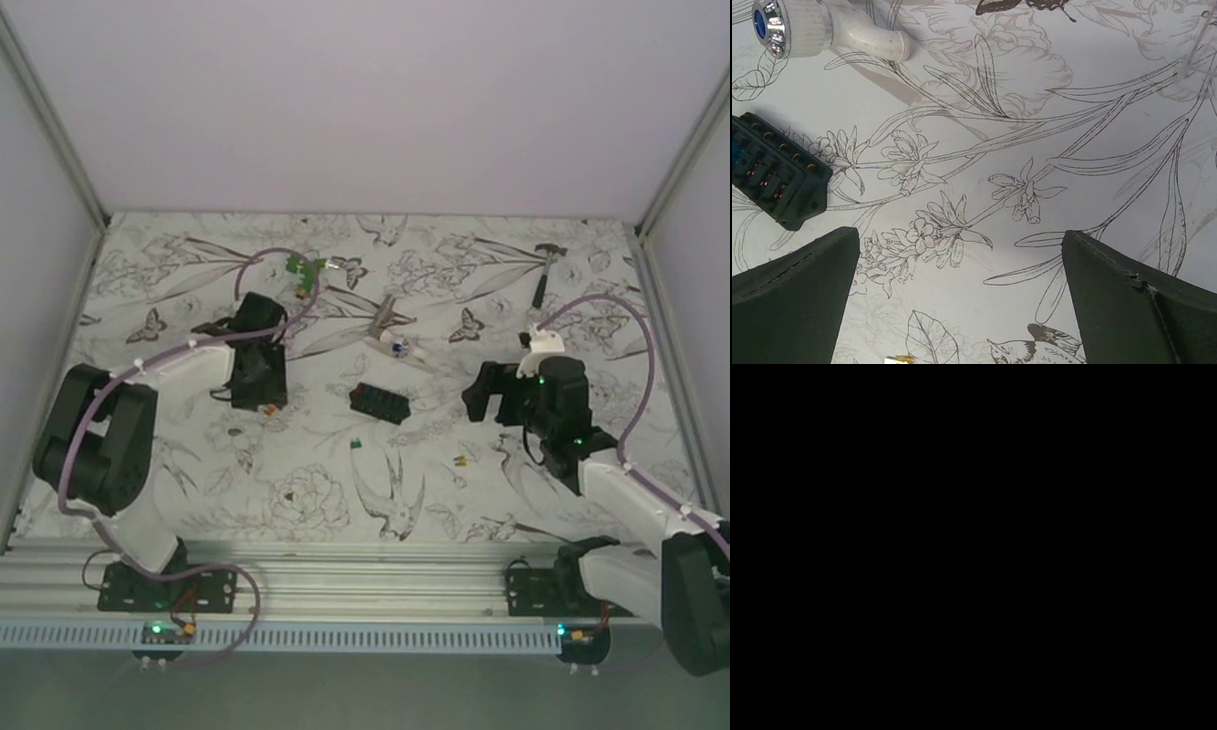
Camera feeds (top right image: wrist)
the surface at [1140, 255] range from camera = 0.194 metres
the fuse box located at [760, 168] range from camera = 0.235 metres
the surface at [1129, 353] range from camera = 0.091 metres
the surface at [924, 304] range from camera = 0.220 metres
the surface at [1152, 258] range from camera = 0.193 metres
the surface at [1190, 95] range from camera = 0.202 metres
